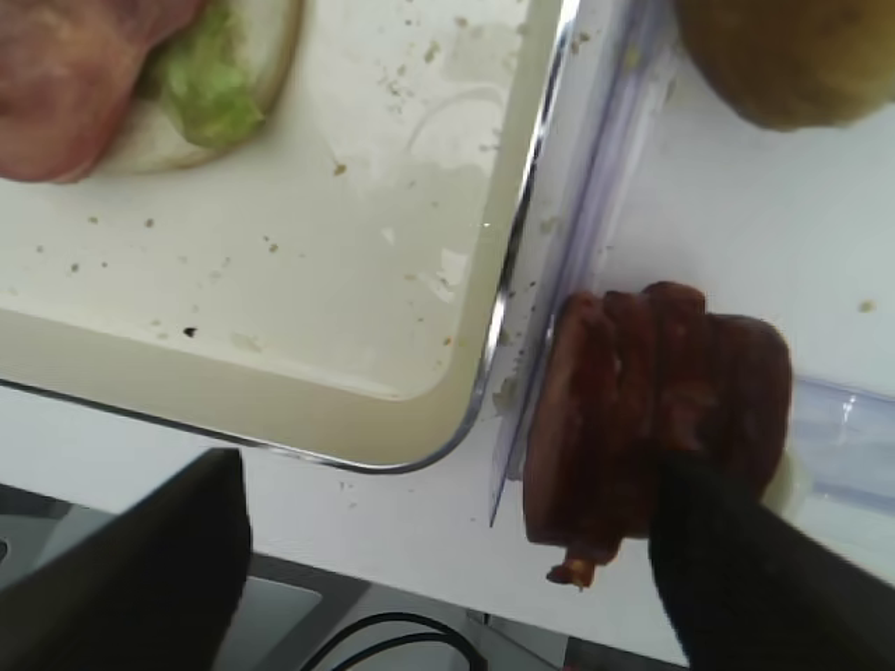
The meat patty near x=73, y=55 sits thirteen centimetres from the gripper's fingertips.
